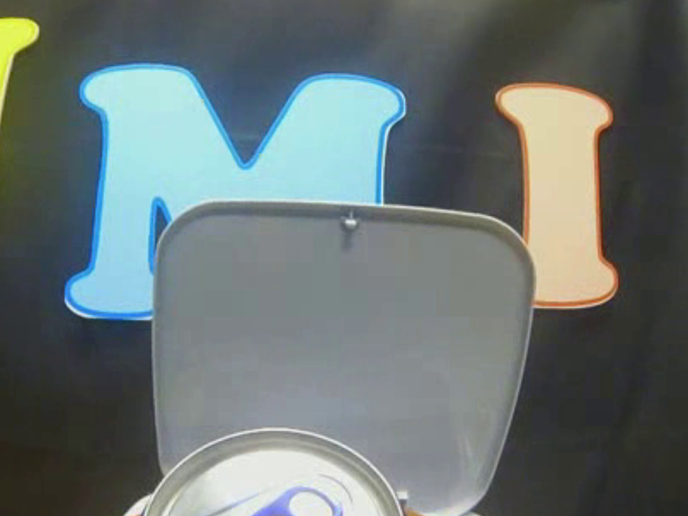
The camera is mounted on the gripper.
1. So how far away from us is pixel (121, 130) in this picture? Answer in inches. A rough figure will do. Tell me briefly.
Estimated at 21 inches.
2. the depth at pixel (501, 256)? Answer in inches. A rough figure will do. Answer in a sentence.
The depth is 11 inches.
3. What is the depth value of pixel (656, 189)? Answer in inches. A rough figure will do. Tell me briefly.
Roughly 24 inches from the viewpoint.
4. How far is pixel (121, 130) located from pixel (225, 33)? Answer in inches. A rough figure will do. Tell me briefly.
~7 inches
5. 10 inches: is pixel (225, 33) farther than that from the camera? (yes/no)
yes
